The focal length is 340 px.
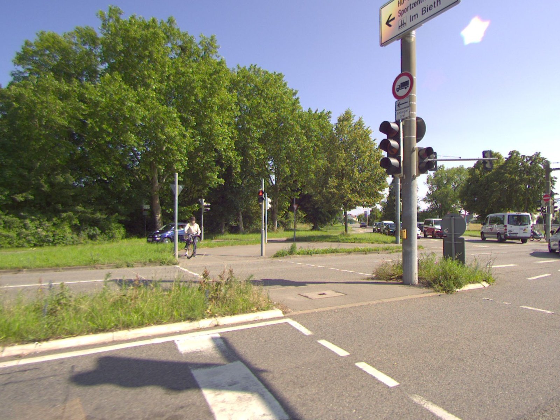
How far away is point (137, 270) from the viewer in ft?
35.2

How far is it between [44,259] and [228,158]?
19865mm

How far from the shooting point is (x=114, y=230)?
2500 centimetres

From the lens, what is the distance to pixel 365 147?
25.9m

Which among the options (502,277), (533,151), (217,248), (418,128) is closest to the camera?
(418,128)

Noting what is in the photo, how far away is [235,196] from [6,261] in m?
23.2

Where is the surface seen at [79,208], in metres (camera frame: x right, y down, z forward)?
(-12.46, -0.09, 22.04)

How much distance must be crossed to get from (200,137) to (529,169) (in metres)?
54.9

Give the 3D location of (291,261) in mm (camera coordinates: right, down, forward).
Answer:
(431, 1809, 12550)

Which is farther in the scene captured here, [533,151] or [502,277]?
[533,151]

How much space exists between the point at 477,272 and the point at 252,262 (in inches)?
285

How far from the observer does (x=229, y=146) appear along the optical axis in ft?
96.8

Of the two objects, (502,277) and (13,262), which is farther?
(13,262)

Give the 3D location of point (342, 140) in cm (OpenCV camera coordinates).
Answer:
(488, -515, 2642)

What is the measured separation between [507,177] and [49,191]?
63641mm

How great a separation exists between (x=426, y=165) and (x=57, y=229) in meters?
21.9

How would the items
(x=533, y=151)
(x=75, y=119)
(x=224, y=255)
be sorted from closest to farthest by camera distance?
(x=224, y=255), (x=75, y=119), (x=533, y=151)

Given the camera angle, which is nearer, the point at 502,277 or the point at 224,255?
the point at 502,277

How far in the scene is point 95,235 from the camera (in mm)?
24008

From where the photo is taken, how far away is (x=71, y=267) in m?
11.7

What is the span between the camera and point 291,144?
3236cm

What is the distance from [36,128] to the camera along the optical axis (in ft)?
66.4

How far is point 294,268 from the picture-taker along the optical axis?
1024 cm
